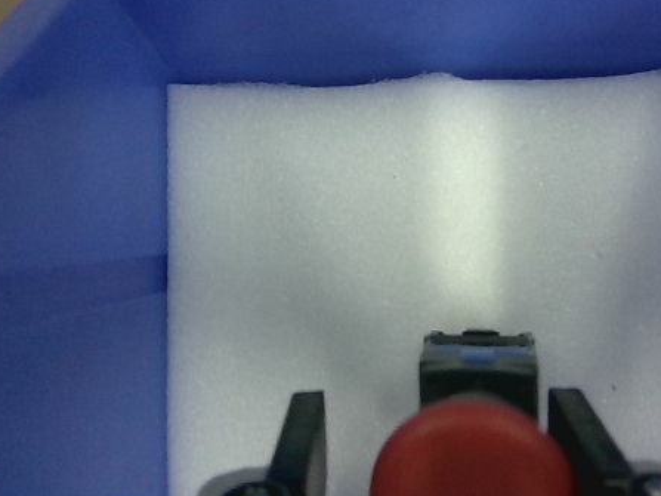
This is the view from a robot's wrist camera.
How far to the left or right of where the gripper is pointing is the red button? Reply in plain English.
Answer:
0.5 cm right to line up with the red button.
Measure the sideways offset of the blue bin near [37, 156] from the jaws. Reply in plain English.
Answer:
Roughly 8.7 cm left for the blue bin.
